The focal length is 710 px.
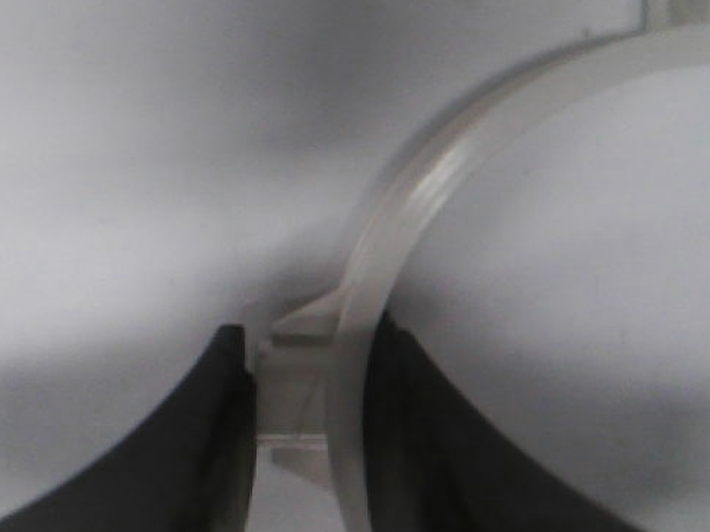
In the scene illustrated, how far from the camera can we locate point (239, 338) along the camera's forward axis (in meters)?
0.122

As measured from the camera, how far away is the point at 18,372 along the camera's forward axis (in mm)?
127

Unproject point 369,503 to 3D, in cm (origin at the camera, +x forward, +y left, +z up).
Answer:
(12.5, -0.2, -4.0)

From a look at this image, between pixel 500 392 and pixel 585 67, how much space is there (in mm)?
61

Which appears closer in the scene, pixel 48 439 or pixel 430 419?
pixel 430 419

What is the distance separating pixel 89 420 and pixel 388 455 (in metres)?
0.057

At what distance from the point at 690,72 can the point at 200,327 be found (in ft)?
0.323

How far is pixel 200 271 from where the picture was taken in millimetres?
127

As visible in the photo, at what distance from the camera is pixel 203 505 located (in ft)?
0.244

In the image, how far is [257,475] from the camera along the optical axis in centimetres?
13.6

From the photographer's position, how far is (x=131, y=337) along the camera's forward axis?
128mm

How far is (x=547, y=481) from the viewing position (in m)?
0.080

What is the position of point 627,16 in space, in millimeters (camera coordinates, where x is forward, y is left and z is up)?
(125, -47, 43)

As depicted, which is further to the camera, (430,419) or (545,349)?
(545,349)

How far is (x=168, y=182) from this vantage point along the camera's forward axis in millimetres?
123

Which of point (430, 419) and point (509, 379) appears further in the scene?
point (509, 379)

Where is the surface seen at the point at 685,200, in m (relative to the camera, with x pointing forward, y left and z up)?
(0.134, -0.060, 0.012)

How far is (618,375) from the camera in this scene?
0.140 m

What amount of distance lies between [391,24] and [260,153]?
0.104 feet

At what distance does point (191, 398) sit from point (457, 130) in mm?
63

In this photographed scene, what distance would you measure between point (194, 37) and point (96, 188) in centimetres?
3.1
